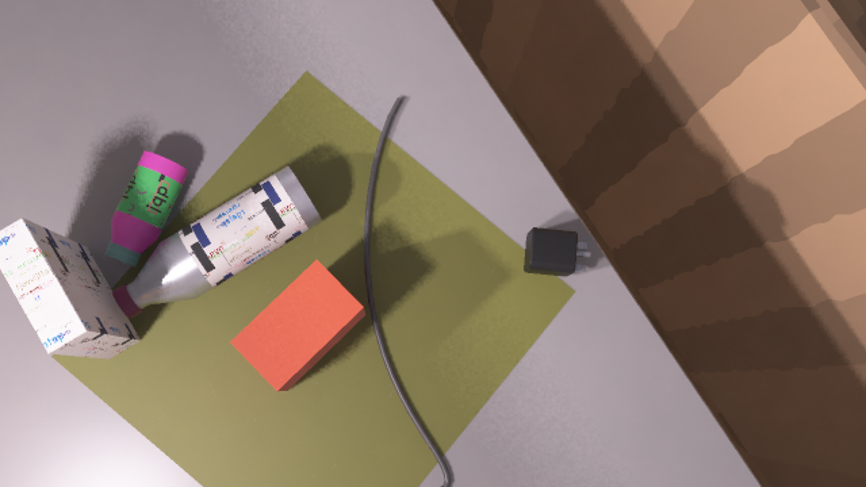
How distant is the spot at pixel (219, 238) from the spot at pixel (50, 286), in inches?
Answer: 6
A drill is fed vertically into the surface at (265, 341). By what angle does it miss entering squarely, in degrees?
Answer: 0
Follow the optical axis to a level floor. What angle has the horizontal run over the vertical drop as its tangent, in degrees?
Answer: 9
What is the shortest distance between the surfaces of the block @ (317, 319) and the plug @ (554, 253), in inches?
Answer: 6
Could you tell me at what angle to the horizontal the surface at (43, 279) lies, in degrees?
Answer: 0
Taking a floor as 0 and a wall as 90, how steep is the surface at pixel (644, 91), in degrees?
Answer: 90
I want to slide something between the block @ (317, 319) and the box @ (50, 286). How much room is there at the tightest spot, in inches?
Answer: 4
